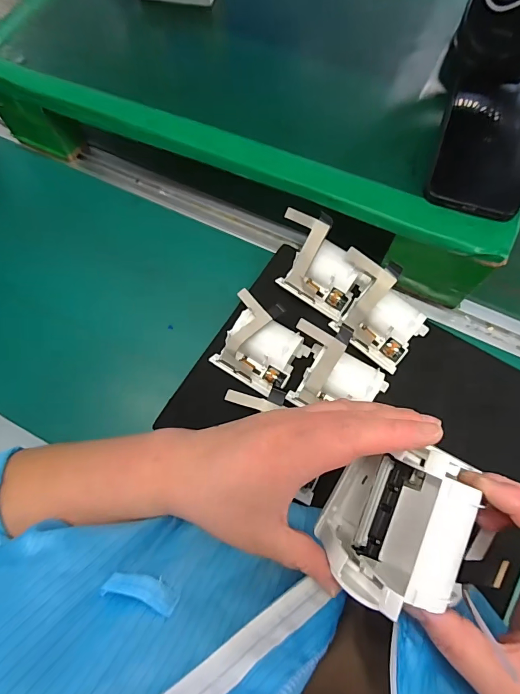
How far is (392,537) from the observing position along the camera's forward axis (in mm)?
227

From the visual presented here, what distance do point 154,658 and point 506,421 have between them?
1.182 feet

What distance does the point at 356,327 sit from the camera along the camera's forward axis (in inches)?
15.01

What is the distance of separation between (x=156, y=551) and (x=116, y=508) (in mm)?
39

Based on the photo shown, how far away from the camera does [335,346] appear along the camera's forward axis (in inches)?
13.54

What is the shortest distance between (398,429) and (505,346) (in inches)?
11.65

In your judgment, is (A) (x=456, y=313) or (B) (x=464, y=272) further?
(A) (x=456, y=313)

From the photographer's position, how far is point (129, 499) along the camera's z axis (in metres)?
0.236

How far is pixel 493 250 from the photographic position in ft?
1.071

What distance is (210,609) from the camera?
0.654 feet

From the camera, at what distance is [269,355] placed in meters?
0.362

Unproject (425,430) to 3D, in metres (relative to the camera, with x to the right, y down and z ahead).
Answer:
(0.079, 0.040, 0.182)

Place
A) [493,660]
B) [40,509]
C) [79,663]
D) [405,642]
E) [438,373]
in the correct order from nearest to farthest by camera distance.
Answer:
[79,663] → [493,660] → [405,642] → [40,509] → [438,373]

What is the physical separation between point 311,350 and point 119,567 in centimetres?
25.7

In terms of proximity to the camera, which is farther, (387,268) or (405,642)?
(387,268)

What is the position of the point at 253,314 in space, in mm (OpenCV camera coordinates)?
(-7, -31, 371)

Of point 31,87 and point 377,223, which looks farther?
point 31,87

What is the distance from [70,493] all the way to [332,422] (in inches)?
7.02

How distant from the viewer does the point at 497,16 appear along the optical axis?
0.358 m

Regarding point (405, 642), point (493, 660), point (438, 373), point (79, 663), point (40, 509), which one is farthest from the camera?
point (438, 373)

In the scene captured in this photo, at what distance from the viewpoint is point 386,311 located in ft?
1.206

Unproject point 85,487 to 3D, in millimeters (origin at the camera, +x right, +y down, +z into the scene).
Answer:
(-112, 91, 246)

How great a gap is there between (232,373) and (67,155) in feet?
1.223
